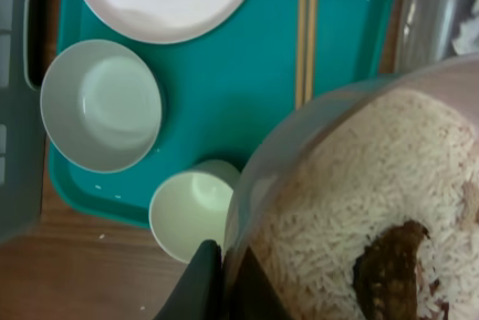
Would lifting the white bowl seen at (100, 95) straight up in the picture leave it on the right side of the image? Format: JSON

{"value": "no"}

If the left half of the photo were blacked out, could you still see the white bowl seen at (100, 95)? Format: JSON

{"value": "no"}

